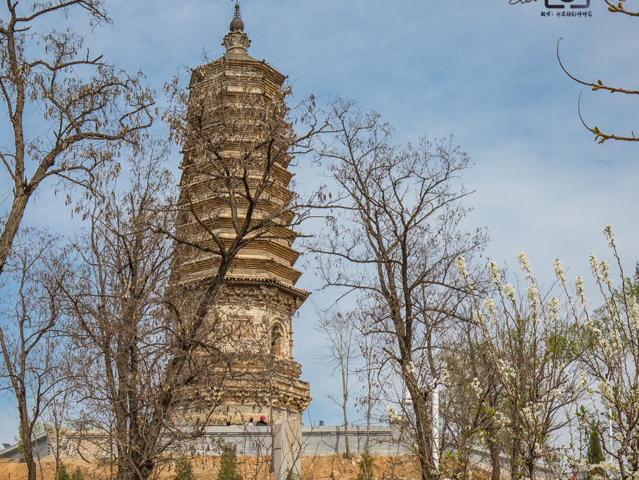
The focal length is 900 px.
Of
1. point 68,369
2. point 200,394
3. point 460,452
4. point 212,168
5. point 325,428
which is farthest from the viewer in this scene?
point 325,428

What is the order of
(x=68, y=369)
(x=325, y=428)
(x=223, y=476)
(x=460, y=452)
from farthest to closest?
(x=325, y=428) → (x=223, y=476) → (x=68, y=369) → (x=460, y=452)

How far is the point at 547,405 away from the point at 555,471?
1035mm

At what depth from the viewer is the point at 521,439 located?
28.6ft

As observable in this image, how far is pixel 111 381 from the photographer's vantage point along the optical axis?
592 inches

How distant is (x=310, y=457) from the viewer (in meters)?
30.1

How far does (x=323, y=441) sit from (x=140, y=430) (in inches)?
722

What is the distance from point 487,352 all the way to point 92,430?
18.8 metres

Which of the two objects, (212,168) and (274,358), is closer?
(212,168)

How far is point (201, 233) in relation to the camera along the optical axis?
21.2 metres

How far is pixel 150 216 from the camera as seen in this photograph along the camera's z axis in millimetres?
15461

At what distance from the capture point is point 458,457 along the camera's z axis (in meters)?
9.42

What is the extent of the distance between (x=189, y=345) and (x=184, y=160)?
9.25 metres

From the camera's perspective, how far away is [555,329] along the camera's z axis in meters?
9.19

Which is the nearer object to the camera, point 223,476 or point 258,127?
point 258,127

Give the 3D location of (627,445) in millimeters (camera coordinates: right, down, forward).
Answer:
(2652, 1774, 8017)

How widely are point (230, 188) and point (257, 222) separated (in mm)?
2871

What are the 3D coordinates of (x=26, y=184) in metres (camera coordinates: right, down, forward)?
(-4.22, -0.80, 12.74)

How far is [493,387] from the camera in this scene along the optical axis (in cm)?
1535

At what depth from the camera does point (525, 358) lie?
32.2ft

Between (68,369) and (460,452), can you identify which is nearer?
(460,452)

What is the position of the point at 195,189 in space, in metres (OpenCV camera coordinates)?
(-2.50, -1.01, 18.08)

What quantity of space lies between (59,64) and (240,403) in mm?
19515
